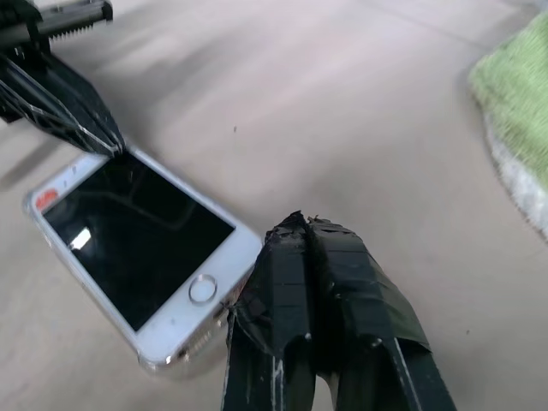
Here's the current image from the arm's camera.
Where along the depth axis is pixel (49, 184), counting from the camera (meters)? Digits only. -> 0.158
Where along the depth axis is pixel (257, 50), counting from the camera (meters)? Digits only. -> 0.218
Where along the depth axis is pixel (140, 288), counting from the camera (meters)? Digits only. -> 0.120
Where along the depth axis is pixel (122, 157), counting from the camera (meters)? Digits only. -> 0.161
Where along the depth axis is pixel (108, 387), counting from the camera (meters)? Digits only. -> 0.110
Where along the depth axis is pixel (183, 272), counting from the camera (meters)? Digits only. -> 0.121
